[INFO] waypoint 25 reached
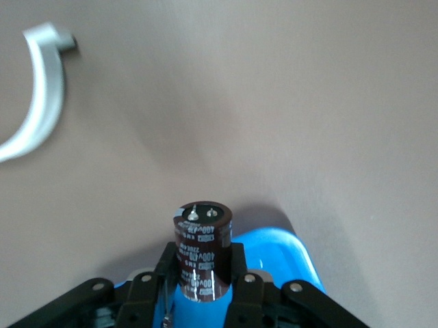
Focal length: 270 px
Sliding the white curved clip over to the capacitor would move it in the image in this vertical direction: down.
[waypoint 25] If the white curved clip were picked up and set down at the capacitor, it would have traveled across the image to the right.
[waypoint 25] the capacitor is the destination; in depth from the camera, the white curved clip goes closer
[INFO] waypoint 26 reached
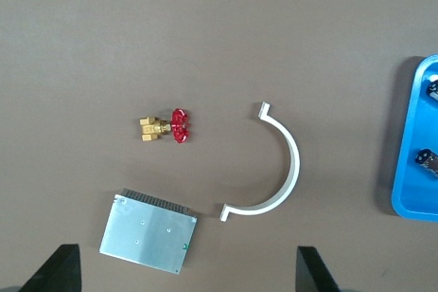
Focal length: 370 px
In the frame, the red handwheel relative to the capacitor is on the left.
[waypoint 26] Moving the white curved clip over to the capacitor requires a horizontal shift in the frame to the right.
